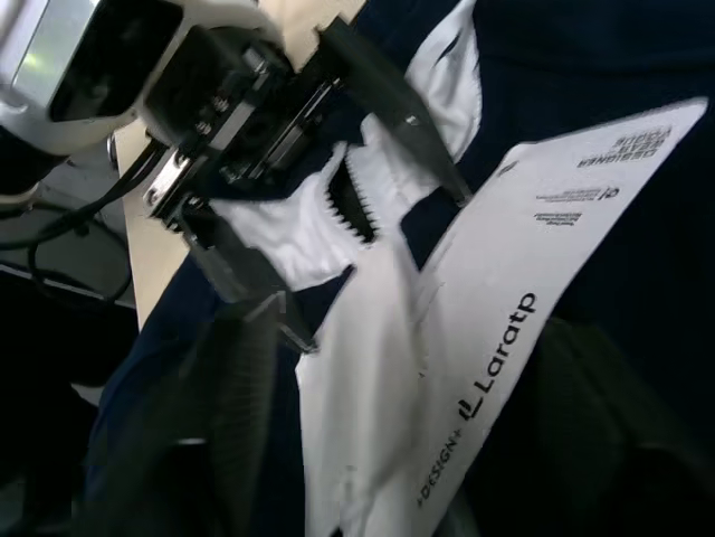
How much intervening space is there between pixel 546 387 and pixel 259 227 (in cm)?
12.7

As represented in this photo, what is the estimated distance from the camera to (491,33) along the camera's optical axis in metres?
0.160

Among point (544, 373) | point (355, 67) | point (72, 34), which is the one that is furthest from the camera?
point (355, 67)

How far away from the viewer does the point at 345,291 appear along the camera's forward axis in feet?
0.482

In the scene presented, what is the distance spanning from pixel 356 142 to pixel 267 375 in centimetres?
11.1

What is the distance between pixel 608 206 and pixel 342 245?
0.297ft

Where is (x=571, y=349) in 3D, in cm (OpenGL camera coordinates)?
(3.6, -1.3, -7.1)

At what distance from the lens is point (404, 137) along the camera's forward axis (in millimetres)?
142

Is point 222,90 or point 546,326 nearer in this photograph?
point 546,326

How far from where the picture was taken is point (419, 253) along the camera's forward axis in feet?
0.457

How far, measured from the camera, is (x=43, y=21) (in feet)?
0.339

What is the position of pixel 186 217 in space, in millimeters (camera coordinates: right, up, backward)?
(-59, 18, -156)

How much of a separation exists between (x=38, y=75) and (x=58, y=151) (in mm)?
38

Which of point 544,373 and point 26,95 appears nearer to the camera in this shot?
point 544,373

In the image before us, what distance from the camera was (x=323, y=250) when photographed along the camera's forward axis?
16.1 cm

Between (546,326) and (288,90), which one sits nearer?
(546,326)

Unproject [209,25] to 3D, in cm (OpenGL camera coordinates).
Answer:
(-4.5, 7.7, -13.8)

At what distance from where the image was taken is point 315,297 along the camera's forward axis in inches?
6.16

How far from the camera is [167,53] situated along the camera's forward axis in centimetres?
13.6

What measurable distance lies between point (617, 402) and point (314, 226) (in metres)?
0.120

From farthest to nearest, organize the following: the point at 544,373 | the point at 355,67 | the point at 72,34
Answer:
the point at 355,67, the point at 72,34, the point at 544,373

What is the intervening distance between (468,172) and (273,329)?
3.58 inches

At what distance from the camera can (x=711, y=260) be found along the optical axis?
0.092 metres
